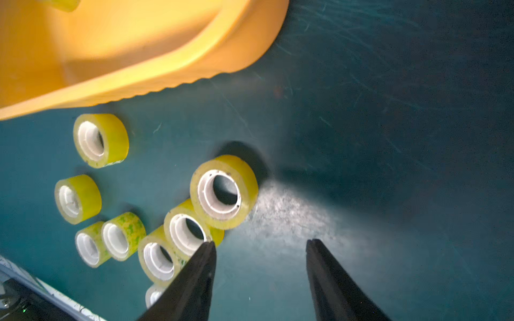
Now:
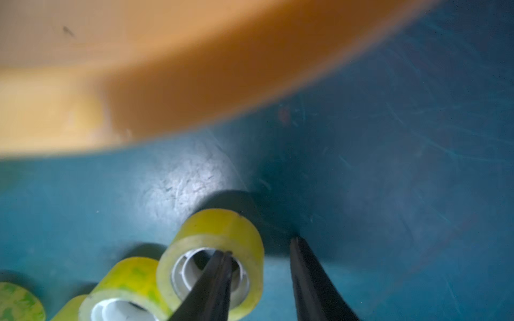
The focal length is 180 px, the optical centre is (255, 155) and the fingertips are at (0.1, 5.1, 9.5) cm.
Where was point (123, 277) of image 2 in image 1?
[186, 203]
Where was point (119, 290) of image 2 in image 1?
[184, 208]
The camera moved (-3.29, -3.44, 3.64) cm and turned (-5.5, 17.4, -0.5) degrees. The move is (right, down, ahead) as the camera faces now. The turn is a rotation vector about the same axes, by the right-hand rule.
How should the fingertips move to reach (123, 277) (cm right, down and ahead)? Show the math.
Same point in image 1: (186, 203)
Lens distortion: small
Corrected for the turn = (186, 203) rotated by (5.5, -17.4, 0.5) degrees = (115, 191)
Shift in y = 191 − 277 = -86 px
Pixels from centre = 191 − 155 = 36 px
Depth = (focal length × move down − pixels from centre × move ahead) ÷ shift = (180 × (-3.44) − 36 × 3.64) ÷ (-86) = (-619.2 − 131.04) ÷ (-86) = -750.24 ÷ (-86) = 8.7 cm
Right of the camera ≈ -6.4 cm
Down from the camera ≈ 5.5 cm
Offset = (right, down, depth) − fingertips = (-6.4, 5.5, 8.7) − (0.1, 5.1, 9.5) = (-6.5, 0.4, -0.8) cm
Is that point where the fingertips would close? no
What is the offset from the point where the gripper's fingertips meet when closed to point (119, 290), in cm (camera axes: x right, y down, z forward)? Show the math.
Same point in image 1: (184, 208)
Lens distortion: small
Corrected for the turn = (184, 208) rotated by (5.5, -17.4, 0.5) degrees = (112, 197)
Shift in y = 197 − 290 = -93 px
Pixels from centre = 197 − 155 = 42 px
Depth = (focal length × move down − pixels from centre × move ahead) ÷ shift = (180 × (-3.44) − 42 × 3.64) ÷ (-93) = (-619.2 − 152.88) ÷ (-93) = -772.08 ÷ (-93) = 8.3 cm
Right of the camera ≈ -6.3 cm
Down from the camera ≈ 5.8 cm
Offset = (right, down, depth) − fingertips = (-6.3, 5.8, 8.3) − (0.1, 5.1, 9.5) = (-6.4, 0.7, -1.2) cm
Is that point where the fingertips would close? no
